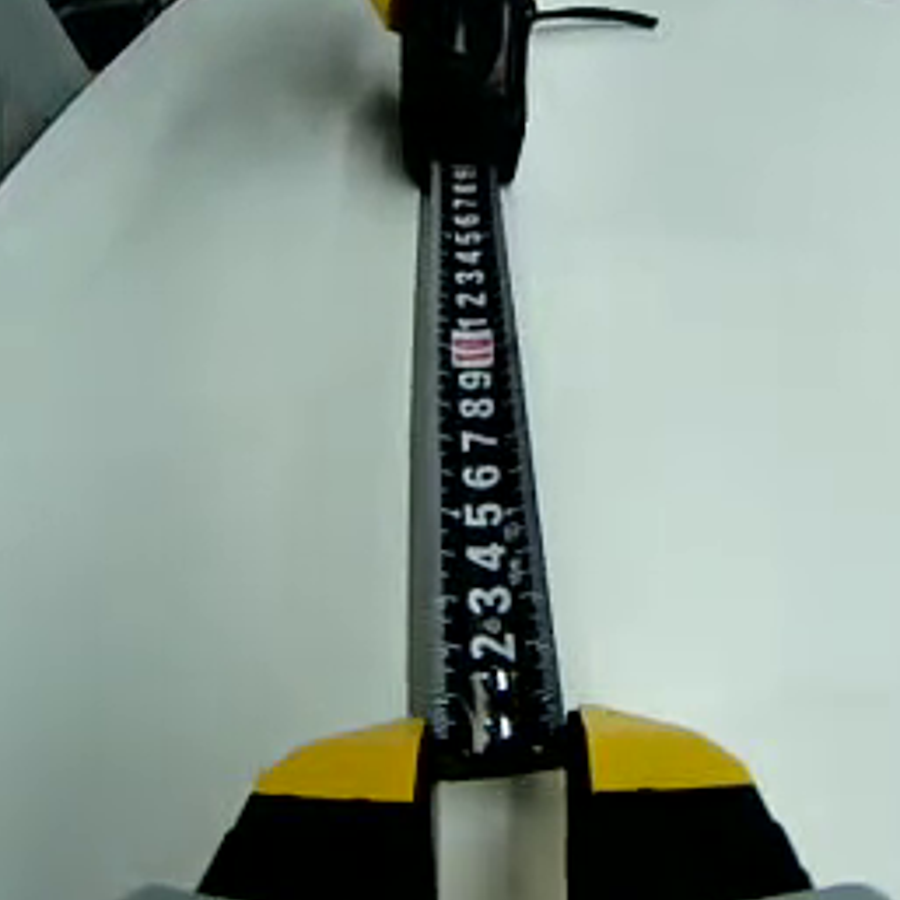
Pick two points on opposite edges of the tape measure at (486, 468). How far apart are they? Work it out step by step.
True size ≈ 2.6 cm
Endpoints: (416, 477), (530, 463)
Size in pixels = sqrt((530 - 416)^2 + (477 - 463)^2) = 115 px
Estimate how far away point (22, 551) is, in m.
0.150
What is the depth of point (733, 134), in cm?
31.3
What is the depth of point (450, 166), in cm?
24.8
